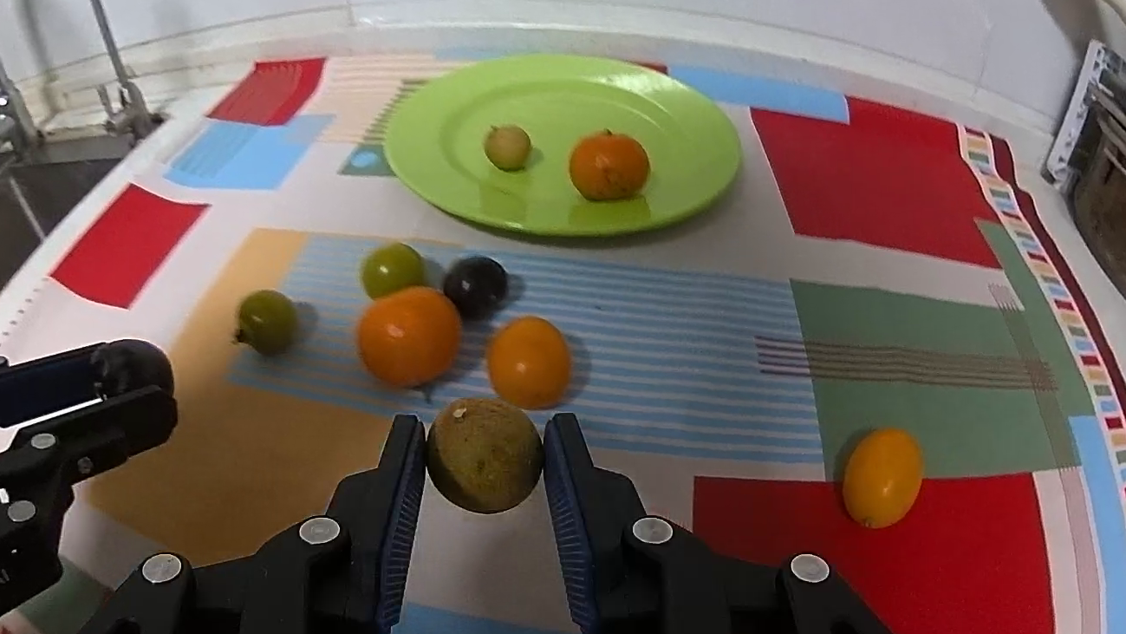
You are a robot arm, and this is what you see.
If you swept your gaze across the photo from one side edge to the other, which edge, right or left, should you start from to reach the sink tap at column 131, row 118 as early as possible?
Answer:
left
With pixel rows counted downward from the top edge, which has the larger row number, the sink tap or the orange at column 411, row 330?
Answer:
the orange
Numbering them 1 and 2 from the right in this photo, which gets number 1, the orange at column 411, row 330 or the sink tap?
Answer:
the orange
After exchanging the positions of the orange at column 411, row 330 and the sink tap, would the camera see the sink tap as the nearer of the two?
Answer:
yes
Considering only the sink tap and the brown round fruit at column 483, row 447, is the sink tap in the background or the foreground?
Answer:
the background
